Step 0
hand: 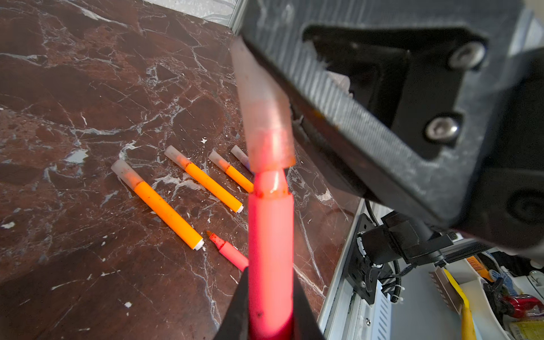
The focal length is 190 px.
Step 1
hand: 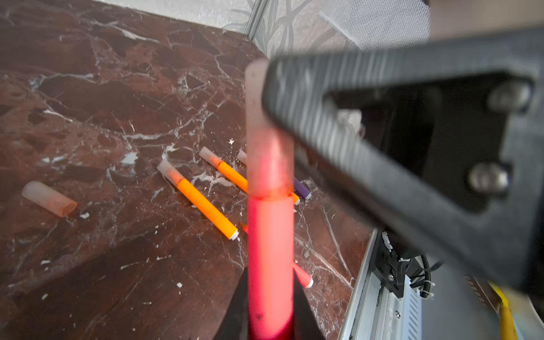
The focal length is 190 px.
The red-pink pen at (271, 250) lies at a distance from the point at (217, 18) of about 79cm.
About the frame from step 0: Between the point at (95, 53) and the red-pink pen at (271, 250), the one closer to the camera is the red-pink pen at (271, 250).
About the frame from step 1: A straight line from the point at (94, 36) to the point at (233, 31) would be 46cm long.
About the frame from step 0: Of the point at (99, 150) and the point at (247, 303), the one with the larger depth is the point at (99, 150).
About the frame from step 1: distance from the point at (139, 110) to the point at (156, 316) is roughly 26cm
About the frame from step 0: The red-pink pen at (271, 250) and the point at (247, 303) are 3cm apart.
